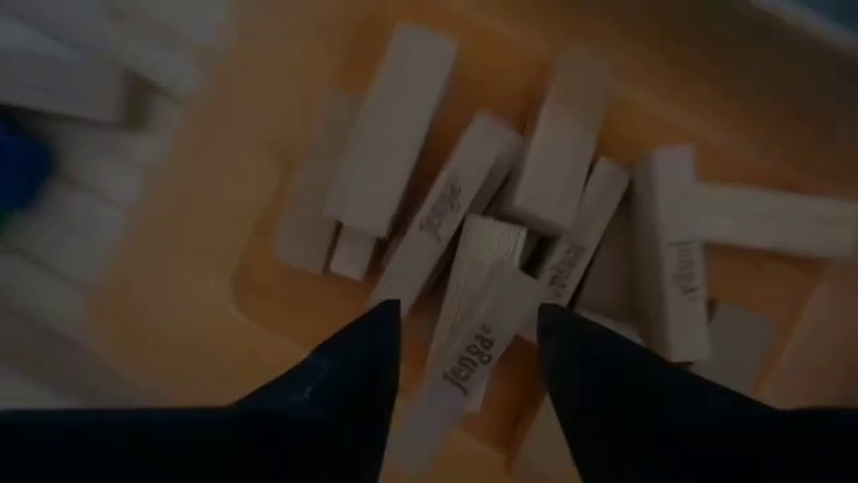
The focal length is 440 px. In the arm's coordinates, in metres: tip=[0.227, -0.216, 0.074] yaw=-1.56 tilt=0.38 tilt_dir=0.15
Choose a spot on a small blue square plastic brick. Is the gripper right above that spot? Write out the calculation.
Small blue square plastic brick: at (24, 153)
Where the gripper would land: (471, 302)
Error right in the picture: about -0.186 m
Error up in the picture: about 0.058 m
Picture right, in the arm's axes = (cos(yaw), sin(yaw)) = (cos(-1.56), sin(-1.56)) = (0.011, -1.000)
Picture up, in the arm's axes = (-sin(yaw), cos(yaw)) = (1.000, 0.011)
Move = error right * picture right + error up * picture up = -0.186 * (0.011, -1.000) + 0.058 * (1.000, 0.011) = (0.056, 0.187) m
Goal = tip + move = (0.227, -0.216) + (0.056, 0.187) = (0.283, -0.029) m
Distance to move = sqrt(0.056^2 + 0.187^2) = 0.195 m
Lined up (within 0.02 m)? 0.195 >= 0.02, so no
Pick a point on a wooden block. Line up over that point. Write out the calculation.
Wooden block: at (409, 86)
Where the gripper would land: (471, 302)
Error right in the picture: about -0.021 m
Error up in the picture: about 0.074 m
Picture right, in the arm's axes = (cos(yaw), sin(yaw)) = (cos(-1.56), sin(-1.56)) = (0.011, -1.000)
Picture up, in the arm's axes = (-sin(yaw), cos(yaw)) = (1.000, 0.011)
Move = error right * picture right + error up * picture up = -0.021 * (0.011, -1.000) + 0.074 * (1.000, 0.011) = (0.074, 0.022) m
Goal = tip + move = (0.227, -0.216) + (0.074, 0.022) = (0.301, -0.194) m
Distance to move = sqrt(0.074^2 + 0.022^2) = 0.077 m
Already lined up (within 0.02 m)? 0.077 >= 0.02, so no
